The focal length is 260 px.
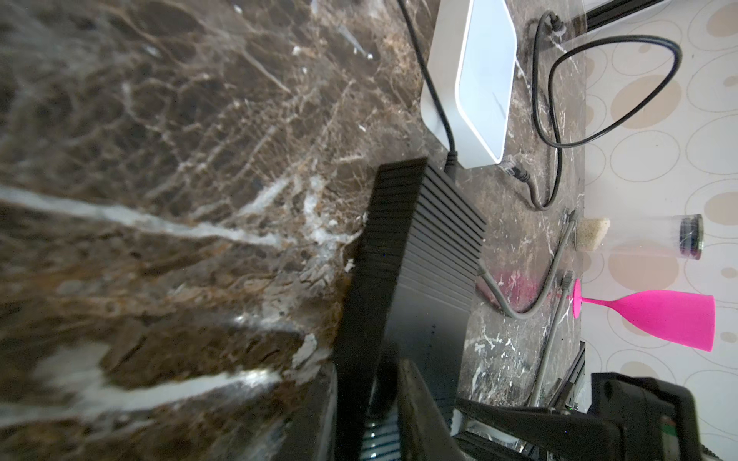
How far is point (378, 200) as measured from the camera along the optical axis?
0.116 m

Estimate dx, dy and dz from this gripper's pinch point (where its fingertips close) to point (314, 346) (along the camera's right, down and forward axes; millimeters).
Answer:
(-19, -8, 7)

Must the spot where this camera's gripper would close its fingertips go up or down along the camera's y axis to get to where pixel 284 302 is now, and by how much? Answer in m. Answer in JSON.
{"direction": "up", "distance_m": 0.027}

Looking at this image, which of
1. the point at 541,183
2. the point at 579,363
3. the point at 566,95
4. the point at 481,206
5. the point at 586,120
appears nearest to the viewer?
the point at 481,206

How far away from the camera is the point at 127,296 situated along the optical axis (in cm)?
6.4

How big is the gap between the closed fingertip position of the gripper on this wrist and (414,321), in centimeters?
2.8

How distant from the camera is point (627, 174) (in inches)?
22.79

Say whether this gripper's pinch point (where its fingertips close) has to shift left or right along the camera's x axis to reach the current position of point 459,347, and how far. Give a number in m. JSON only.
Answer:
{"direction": "right", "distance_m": 0.046}

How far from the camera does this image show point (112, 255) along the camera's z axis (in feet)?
0.203

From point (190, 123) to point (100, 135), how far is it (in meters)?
0.019

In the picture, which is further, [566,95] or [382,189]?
[566,95]

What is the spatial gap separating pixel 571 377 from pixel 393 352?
596 millimetres

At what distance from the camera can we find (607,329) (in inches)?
23.29

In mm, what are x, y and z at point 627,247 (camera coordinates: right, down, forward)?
(524, 32, 513)

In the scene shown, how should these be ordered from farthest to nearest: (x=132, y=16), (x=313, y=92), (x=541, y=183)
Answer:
(x=541, y=183) > (x=313, y=92) > (x=132, y=16)

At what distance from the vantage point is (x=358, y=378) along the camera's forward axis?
0.301 feet

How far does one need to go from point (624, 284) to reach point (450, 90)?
2.362ft

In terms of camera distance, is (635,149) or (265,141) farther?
(635,149)

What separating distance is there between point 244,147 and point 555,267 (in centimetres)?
42.6

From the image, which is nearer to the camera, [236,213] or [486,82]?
[236,213]

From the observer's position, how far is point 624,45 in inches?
23.33

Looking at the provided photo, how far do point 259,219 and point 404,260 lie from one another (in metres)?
0.053

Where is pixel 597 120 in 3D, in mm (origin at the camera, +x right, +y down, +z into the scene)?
(558, -246, 618)

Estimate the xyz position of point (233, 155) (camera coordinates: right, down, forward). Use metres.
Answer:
(-0.041, -0.022, 0.080)

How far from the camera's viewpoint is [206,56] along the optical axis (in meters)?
0.075

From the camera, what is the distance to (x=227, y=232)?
0.079m

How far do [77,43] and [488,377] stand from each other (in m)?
0.282
